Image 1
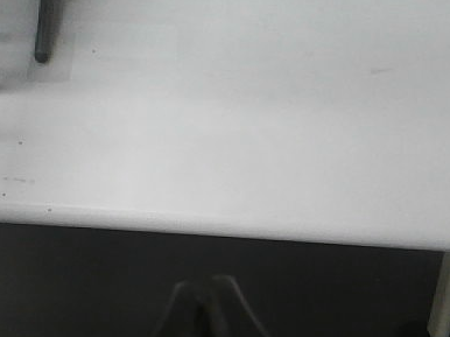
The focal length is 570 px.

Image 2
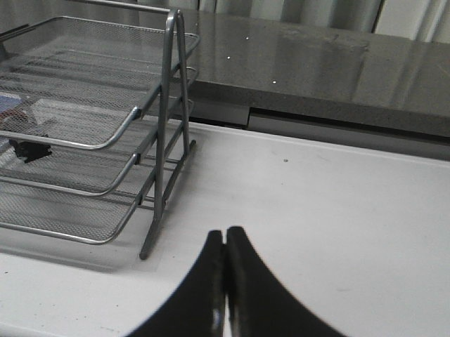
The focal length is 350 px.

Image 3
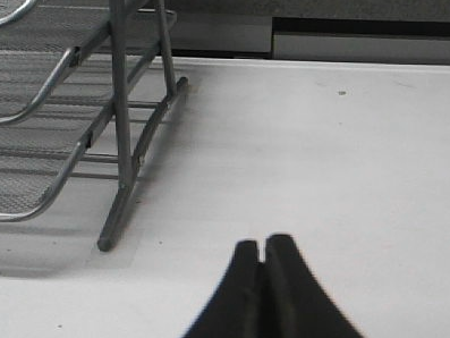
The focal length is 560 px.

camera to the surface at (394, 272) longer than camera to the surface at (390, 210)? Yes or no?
no
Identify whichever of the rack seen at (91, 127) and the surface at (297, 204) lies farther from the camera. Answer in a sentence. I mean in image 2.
The surface at (297, 204) is more distant.
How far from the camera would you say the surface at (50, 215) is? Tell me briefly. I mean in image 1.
Looks like 36.6 centimetres.
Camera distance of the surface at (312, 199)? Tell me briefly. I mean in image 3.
Roughly 43.3 centimetres from the viewpoint.
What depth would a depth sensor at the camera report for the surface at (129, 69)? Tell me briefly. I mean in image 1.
Close to 40.7 centimetres.
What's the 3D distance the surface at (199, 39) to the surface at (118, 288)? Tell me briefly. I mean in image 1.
Straight line: 75.4 centimetres.
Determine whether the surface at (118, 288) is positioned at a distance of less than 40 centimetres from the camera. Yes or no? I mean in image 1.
no
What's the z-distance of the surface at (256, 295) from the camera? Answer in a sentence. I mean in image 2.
The surface at (256, 295) sits about 7.3 centimetres away.
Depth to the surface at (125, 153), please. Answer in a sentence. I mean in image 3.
That's 41.7 centimetres.
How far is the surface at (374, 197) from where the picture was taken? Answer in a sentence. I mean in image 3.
That's 43.3 centimetres.
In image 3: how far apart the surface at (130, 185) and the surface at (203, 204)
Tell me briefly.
5.7 centimetres
